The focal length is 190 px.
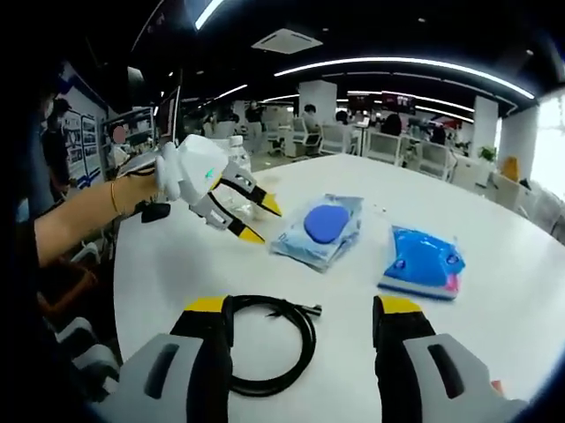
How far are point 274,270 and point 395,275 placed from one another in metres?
0.18

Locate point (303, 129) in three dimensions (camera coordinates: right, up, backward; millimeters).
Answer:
(89, 1588, -3288)

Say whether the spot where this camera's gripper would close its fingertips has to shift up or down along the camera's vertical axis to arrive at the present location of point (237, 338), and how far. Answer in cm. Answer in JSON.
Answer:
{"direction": "down", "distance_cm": 8.9}

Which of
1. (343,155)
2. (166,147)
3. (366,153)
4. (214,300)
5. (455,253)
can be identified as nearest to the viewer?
(214,300)

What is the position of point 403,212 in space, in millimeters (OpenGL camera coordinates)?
(275, 3, -439)

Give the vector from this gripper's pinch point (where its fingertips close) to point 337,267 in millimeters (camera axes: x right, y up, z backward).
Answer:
(50, -29, -155)

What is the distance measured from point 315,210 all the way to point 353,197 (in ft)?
0.32

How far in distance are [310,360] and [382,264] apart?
0.20m

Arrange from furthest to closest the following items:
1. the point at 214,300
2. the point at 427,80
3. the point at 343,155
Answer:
the point at 427,80 > the point at 343,155 > the point at 214,300

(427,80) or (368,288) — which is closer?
(368,288)

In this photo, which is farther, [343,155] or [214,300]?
[343,155]

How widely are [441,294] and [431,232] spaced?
7.96 inches

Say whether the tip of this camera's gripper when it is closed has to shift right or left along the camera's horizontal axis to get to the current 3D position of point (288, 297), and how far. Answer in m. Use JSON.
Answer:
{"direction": "left", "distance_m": 0.025}

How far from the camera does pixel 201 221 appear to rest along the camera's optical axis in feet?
1.33

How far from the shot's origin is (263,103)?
4.43 meters

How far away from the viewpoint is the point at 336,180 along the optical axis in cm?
66.0

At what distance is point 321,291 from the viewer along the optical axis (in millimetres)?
242

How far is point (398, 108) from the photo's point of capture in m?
2.47

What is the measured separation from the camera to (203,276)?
0.26 meters

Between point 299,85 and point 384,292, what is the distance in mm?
5465

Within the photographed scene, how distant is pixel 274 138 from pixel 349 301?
4509mm

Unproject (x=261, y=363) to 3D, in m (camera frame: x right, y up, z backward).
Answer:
(-0.039, -0.157, -0.147)

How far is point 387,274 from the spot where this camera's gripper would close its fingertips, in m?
0.15

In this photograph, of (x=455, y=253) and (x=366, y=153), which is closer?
(x=455, y=253)

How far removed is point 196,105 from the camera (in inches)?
154.46

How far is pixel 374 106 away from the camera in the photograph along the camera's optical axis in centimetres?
297.5

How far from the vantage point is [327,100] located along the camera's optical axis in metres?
4.46
